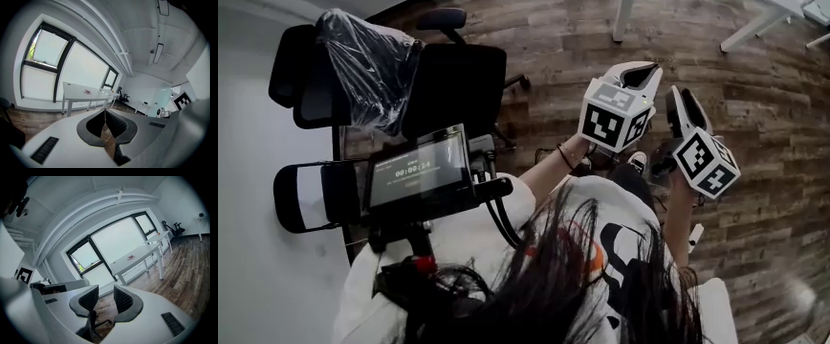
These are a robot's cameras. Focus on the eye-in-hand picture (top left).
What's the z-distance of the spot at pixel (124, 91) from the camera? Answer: 304.2 centimetres
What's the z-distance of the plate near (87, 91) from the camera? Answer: 79.3 centimetres
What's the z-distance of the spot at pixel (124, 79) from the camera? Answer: 293.6 centimetres
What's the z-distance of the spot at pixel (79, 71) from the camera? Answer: 122.2 centimetres
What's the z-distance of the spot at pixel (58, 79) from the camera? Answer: 84.6 centimetres
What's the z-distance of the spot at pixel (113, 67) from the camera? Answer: 200.3 centimetres
